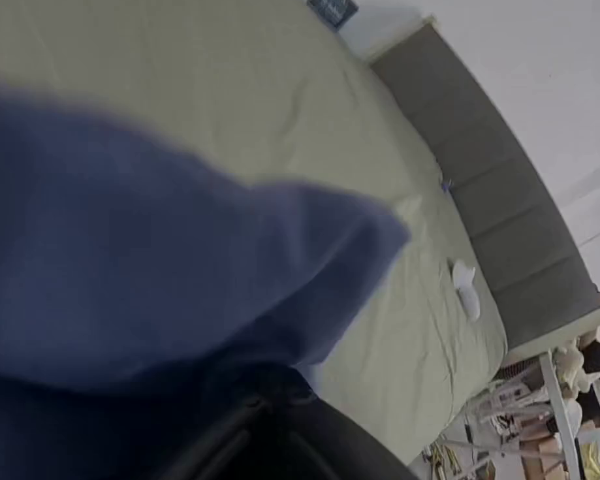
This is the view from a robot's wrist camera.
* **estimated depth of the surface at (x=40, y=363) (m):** 0.102
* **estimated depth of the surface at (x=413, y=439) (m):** 0.315
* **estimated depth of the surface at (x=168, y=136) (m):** 0.219
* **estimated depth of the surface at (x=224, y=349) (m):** 0.118
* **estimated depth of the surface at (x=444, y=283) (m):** 0.683
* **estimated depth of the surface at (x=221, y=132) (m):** 0.270
